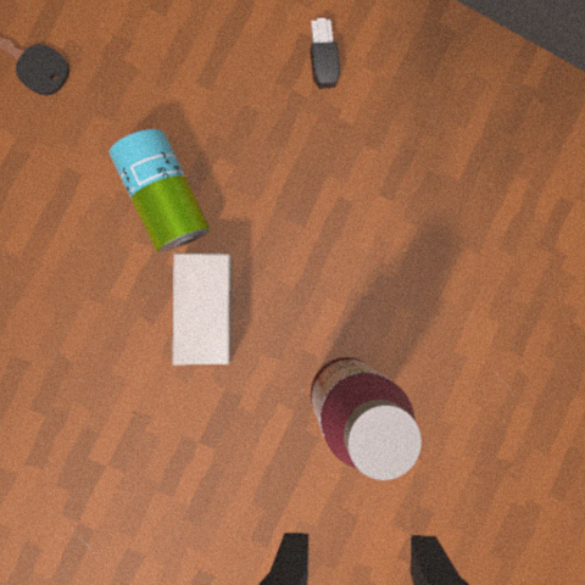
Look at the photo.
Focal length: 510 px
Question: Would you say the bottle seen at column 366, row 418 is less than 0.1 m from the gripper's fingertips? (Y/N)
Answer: Y

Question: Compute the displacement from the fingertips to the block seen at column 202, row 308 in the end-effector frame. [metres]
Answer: Left by 0.078 m, up by 0.060 m, forward by 0.137 m

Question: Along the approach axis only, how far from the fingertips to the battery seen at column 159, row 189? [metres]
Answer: 0.134 m

